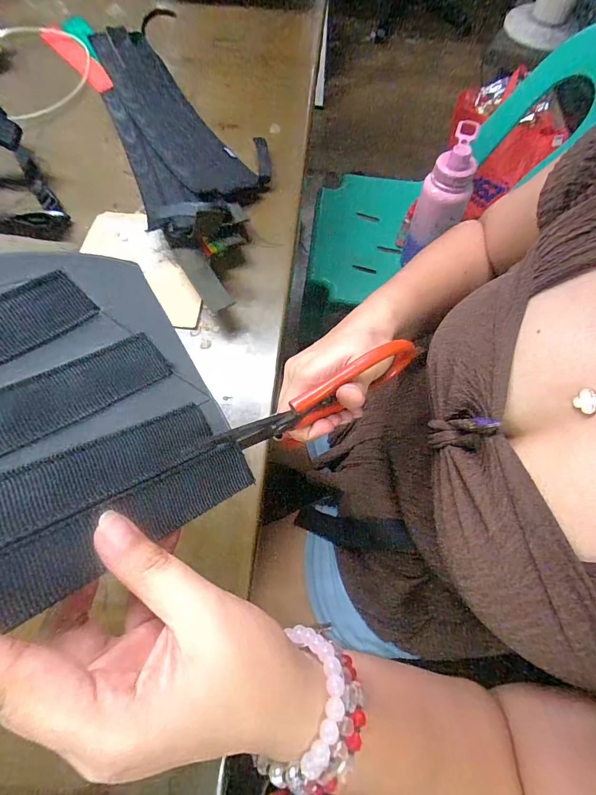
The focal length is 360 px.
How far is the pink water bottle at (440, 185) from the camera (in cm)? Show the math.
Opposite edges: (464, 120), (404, 265)
Real size ≈ 31.4 cm
Apparent size = √((464 − 404)² + (265 − 120)²) = 157 px
Depth = focal length × real size / apparent size = 360 × 31.4 / 157 = 72.0 cm
